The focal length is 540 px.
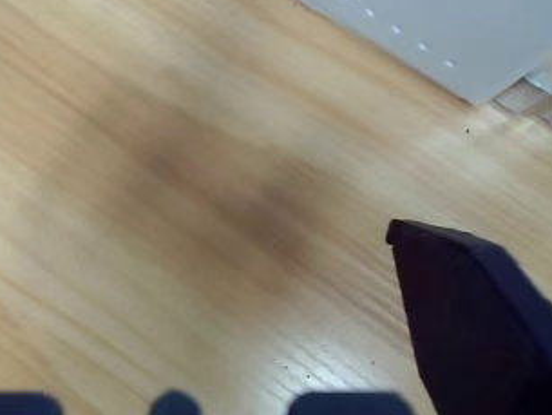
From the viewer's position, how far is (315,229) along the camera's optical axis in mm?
237

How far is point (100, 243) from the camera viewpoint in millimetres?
230

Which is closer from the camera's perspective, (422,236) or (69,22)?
(422,236)

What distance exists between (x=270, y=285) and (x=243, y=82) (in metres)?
0.089

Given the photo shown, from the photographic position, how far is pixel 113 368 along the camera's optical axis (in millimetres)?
222

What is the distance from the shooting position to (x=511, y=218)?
9.61 inches

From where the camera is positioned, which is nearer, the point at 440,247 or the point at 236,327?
the point at 440,247

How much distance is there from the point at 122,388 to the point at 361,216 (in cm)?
12.7

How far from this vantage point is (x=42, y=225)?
229 mm

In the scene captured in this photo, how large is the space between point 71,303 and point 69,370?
3.0 centimetres

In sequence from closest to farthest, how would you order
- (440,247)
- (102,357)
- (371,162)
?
(440,247)
(102,357)
(371,162)

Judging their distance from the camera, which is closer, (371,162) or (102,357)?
(102,357)

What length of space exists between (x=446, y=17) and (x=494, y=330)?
14.1cm

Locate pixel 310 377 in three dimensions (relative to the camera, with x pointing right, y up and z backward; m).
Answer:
(0.015, -0.072, -0.229)

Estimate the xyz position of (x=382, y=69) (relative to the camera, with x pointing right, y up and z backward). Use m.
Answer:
(0.044, 0.057, -0.248)

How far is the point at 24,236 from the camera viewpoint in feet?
0.746

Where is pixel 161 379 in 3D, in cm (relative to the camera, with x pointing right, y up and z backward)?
(-4.8, -7.5, -22.4)

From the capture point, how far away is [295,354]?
0.230 meters

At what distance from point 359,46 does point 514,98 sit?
0.065m

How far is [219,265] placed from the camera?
23.2 cm

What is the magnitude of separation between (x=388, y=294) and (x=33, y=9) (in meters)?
0.203

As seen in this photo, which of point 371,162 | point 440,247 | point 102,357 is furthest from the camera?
point 371,162

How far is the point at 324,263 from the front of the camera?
23.6 cm
